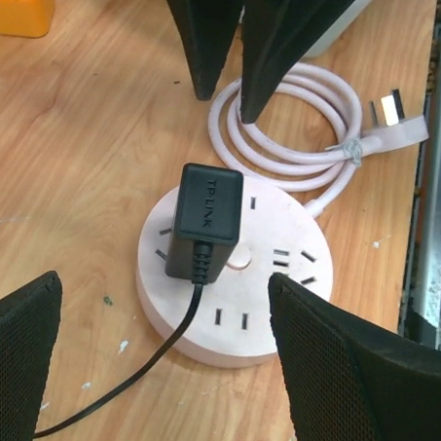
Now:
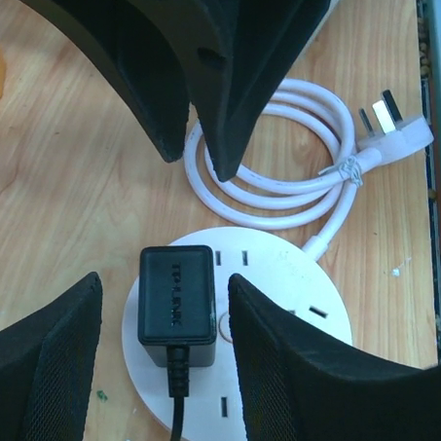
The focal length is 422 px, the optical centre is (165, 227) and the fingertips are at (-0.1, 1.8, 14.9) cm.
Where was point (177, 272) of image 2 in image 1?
[212, 188]
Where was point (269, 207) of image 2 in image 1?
[276, 171]
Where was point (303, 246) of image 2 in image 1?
[303, 204]
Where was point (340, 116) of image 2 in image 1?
[351, 105]
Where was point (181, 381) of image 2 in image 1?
[204, 271]
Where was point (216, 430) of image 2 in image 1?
[210, 333]
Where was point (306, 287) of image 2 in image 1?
[301, 235]
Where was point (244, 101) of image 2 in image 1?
[284, 47]
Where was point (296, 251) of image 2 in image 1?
[297, 205]
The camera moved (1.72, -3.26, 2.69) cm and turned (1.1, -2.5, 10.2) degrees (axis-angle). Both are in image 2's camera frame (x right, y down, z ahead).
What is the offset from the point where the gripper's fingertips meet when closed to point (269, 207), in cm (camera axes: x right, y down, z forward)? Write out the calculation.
In image 1: (276, 171)
Lens distortion: small
Corrected for the turn = (276, 171) rotated by (-1.1, 2.5, -10.2) degrees = (284, 158)
Disparity in y = 158 - 207 = -49 px
Pixels from centre = 158 - 227 = -69 px
Depth = (focal length * move down - pixels from centre * move ahead) / disparity = (422 * (-3.26) - (-69) * 2.69) / (-49) = (-1375.72 - (-185.61)) / (-49) = -1190.11 / (-49) = 24.3 cm
Right of the camera = (x - centre x) * depth / focal length = (269 - 165) * 24.3 / 422 = 6.0 cm
Down from the camera = (y - centre y) * depth / focal length = (207 - 227) * 24.3 / 422 = -1.2 cm
Offset = (right, down, depth) - fingertips = (6.0, -1.2, 24.3) - (-0.1, 1.8, 14.9) = (6.1, -3.0, 9.4) cm
If I closed now, would that point be between the fingertips? no
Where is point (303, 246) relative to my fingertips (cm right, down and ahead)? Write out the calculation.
In image 1: (303, 204)
Lens distortion: small
Corrected for the turn = (303, 204) rotated by (-1.1, 2.5, -10.2) degrees = (318, 186)
Disparity in y = 186 - 246 = -60 px
Pixels from centre = 186 - 227 = -41 px
Depth = (focal length * move down - pixels from centre * move ahead) / disparity = (422 * (-3.26) - (-41) * 2.69) / (-60) = (-1375.72 - (-110.29)) / (-60) = -1265.43 / (-60) = 21.1 cm
Right of the camera = (x - centre x) * depth / focal length = (303 - 165) * 21.1 / 422 = 6.9 cm
Down from the camera = (y - centre y) * depth / focal length = (246 - 227) * 21.1 / 422 = 1.0 cm
Offset = (right, down, depth) - fingertips = (6.9, 1.0, 21.1) - (-0.1, 1.8, 14.9) = (7.0, -0.8, 6.2) cm
If I closed now, would that point be between the fingertips? no
